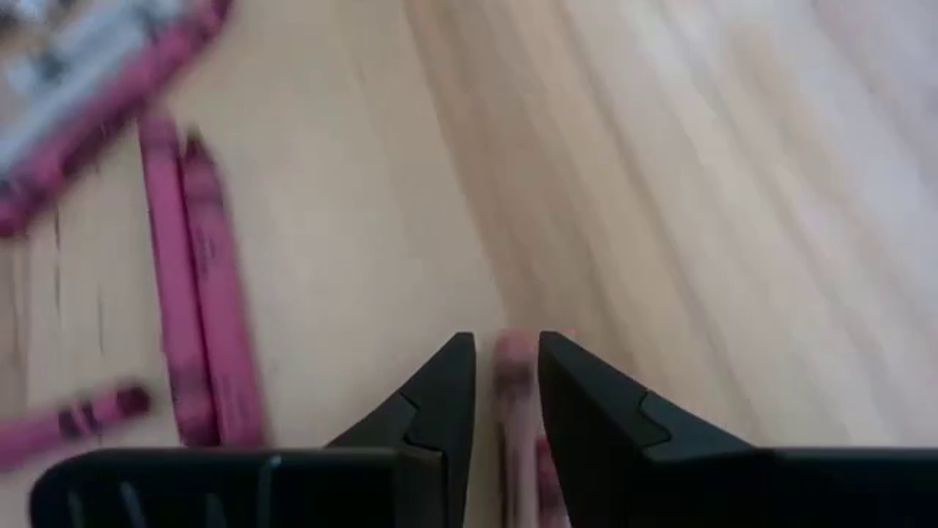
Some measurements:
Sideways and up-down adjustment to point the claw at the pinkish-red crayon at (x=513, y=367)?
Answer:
0.0 inches right and 0.3 inches down
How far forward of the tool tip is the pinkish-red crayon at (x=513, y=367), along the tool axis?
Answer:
approx. 0.2 inches
